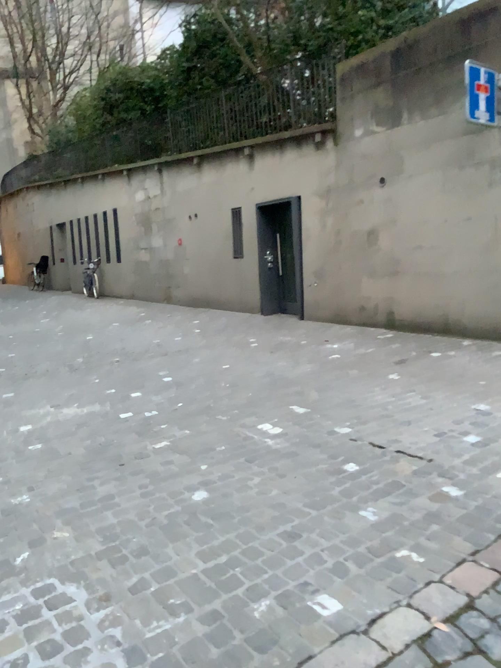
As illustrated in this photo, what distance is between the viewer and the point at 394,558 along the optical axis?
219 centimetres

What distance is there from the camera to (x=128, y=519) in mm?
2680

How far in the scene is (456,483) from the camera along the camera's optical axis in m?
2.75

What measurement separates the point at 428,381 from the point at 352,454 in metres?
1.59

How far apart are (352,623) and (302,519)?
72cm

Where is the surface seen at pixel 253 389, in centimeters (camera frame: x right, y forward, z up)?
(3, 478, -54)

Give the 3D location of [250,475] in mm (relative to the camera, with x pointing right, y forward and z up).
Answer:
(6, 3068, -825)

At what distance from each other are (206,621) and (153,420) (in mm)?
2396

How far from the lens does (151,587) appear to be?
83.6 inches

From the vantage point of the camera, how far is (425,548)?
224 cm

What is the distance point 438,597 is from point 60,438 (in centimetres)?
290

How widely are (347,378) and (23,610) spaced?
3290 mm

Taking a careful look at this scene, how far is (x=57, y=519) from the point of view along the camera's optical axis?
2.76 meters

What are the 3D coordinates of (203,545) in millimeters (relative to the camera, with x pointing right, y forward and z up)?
(-198, 2385, -947)

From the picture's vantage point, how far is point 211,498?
2.82 m

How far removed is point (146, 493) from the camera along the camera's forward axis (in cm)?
295

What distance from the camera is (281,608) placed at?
1.94 metres
